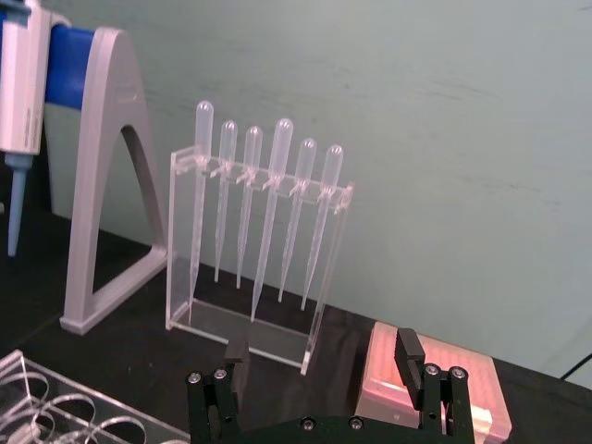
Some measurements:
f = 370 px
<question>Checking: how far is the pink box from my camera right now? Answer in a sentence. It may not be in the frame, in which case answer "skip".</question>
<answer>It's 29.5 centimetres away.</answer>
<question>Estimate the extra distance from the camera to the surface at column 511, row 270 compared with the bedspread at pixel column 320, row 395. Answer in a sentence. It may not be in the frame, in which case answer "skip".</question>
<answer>skip</answer>
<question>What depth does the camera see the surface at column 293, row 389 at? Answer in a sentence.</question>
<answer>I'd say 33.9 centimetres.</answer>
